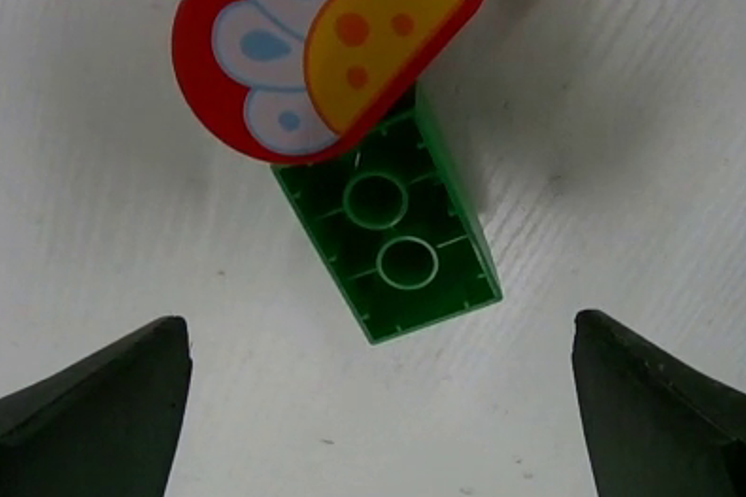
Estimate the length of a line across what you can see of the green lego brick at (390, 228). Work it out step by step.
Physical size ≈ 3.3 cm
Edge pixels: (325, 261), (462, 193)
Size in the image = √((462 - 325)² + (261 - 193)²) = 153 px
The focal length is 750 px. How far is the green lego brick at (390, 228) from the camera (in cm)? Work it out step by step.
Distance from the camera = focal length × physical size / size in the image = 750 × 3.3 / 153 = 16.2 cm
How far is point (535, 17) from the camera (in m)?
0.15
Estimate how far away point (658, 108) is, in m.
0.16
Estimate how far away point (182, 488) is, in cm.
22.3
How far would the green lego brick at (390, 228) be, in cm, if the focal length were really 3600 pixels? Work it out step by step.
Distance from the camera = focal length × physical size / size in the image = 3600 × 3.3 / 153 = 77.6 cm
